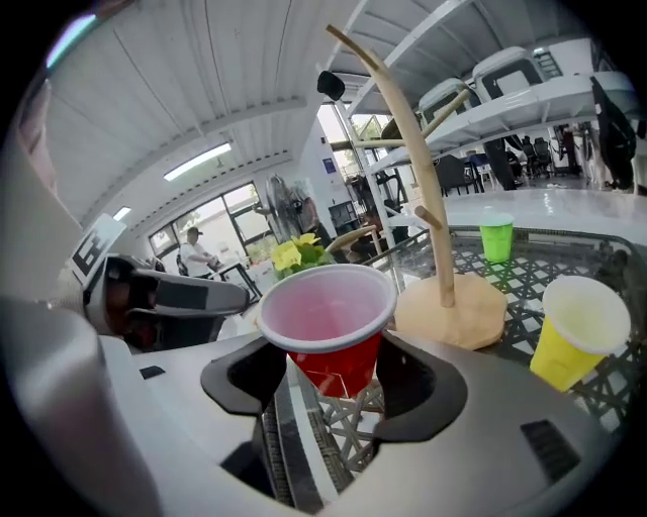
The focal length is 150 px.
Which of these two is further from the camera: point [285, 249], point [211, 202]? Return JSON. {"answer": "point [211, 202]"}
What distance separates point [236, 146] from point [460, 331] (meters)? Return JSON. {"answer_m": 3.8}
How far back from the lens is point [214, 195] (meters)? Return JSON. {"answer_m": 3.3}
